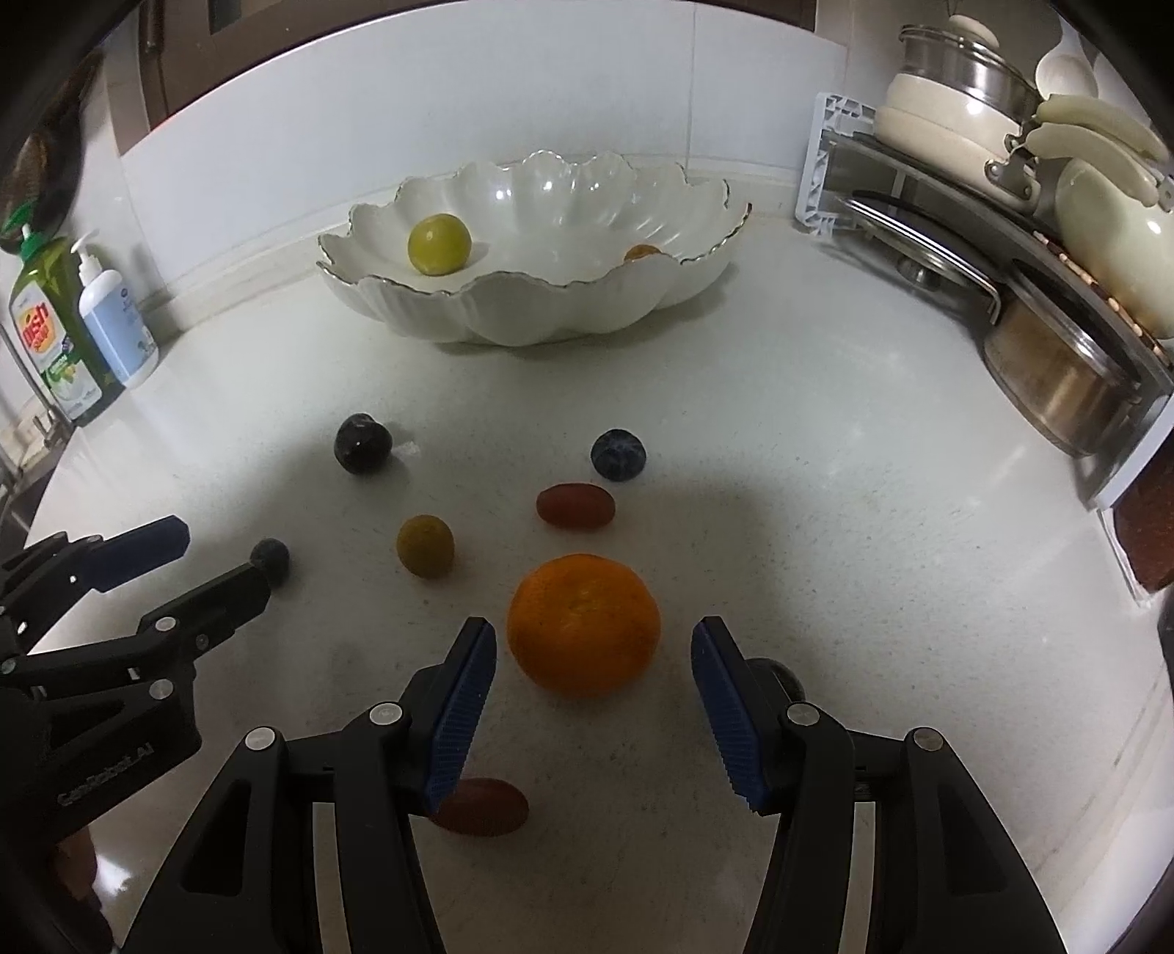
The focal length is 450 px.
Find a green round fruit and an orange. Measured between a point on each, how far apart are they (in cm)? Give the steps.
Green round fruit: at (438, 243), depth ≈ 26.9 cm
Orange: at (585, 621), depth ≈ 11.9 cm
Offset in the image plane ≈ 24.2 cm
Depth offset = 26.9 - 11.9 = 15.0 cm
Straight-line distance = √(offset in the image plane² + depth offset²) = √(24.2² + 15.0²) = 28.5 cm
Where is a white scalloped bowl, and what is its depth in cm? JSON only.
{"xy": [552, 227], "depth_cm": 33.5}
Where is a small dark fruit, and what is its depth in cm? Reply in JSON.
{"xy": [360, 442], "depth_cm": 17.9}
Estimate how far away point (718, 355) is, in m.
0.243
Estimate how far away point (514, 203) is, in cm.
33.1
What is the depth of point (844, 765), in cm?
5.8
